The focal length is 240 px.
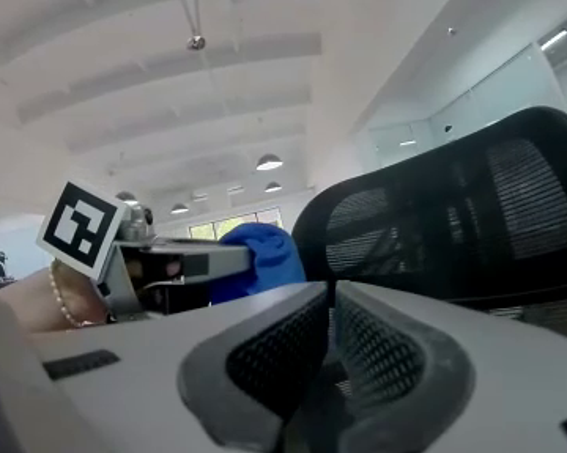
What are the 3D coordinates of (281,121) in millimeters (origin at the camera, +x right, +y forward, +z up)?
(-111, 5071, 2341)

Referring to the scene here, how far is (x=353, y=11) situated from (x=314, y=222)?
2.90 m

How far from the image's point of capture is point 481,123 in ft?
8.44

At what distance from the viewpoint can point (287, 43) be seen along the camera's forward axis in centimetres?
295.1

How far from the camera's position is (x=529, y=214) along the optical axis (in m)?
0.13

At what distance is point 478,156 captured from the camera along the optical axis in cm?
17.3

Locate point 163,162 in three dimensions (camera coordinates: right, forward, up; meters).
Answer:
(-2.927, 5.463, 1.400)

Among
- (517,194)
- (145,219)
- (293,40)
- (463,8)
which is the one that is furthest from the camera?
(293,40)

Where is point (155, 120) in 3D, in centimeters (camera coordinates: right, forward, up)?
(-263.5, 429.5, 196.1)

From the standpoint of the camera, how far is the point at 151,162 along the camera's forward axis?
5.36m

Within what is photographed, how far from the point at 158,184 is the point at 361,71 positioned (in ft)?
20.22

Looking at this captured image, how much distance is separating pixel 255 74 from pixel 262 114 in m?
1.11

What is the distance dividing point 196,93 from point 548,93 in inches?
208.05

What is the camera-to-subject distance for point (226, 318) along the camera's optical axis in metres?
0.08

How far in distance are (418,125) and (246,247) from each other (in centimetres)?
468.8

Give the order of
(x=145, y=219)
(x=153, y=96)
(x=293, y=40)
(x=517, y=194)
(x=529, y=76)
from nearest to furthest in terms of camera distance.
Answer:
(x=517, y=194)
(x=145, y=219)
(x=529, y=76)
(x=293, y=40)
(x=153, y=96)

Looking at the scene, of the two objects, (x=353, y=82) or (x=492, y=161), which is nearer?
(x=492, y=161)

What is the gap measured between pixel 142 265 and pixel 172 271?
0.03 m

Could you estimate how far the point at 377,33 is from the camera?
165.1cm

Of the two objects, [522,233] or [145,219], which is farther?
[145,219]

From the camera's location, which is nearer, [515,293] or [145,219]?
[515,293]

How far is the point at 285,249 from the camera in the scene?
22.3 cm

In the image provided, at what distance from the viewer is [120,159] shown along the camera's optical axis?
5101mm
